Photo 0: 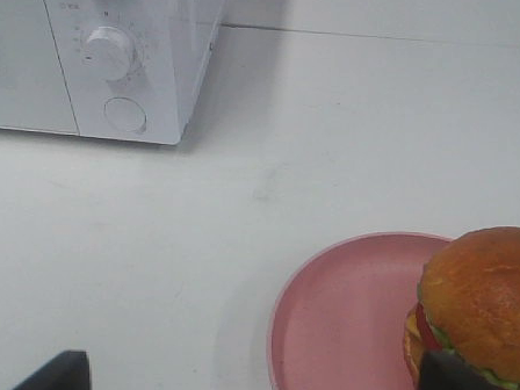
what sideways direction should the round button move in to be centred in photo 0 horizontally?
right
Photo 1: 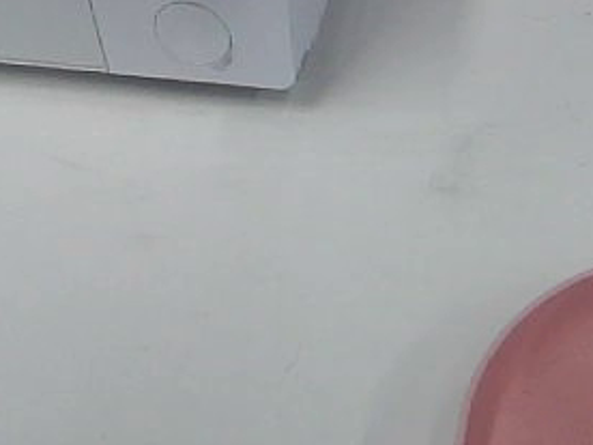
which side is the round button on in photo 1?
left
